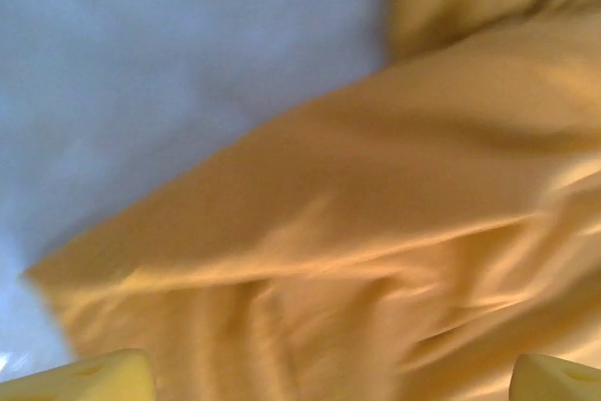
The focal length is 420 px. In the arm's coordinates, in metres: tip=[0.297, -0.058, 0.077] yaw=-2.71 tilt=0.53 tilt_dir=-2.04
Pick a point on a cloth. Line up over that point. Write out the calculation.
Cloth: pixel (334, 291)
Spot straight below the gripper: (254, 288)
Error right in the image ~ 0.033 m
Error up in the image ~ -0.005 m
Image right, in the arm's axes = (cos(yaw), sin(yaw)) = (cos(-2.71), sin(-2.71)) = (-0.908, -0.418)
Image up, in the arm's axes = (-sin(yaw), cos(yaw)) = (0.418, -0.908)
Move = error right * image right + error up * image up = 0.033 * (-0.908, -0.418) + (-0.005) * (0.418, -0.908) = (-0.032, -0.009) m
Goal = tip + move = (0.297, -0.058) + (-0.032, -0.009) = (0.265, -0.067) m
Distance to move = sqrt((-0.032)**2 + (-0.009)**2) = 0.033 m
Lined up to begin with (within 0.02 m)? 0.033 >= 0.02, so no
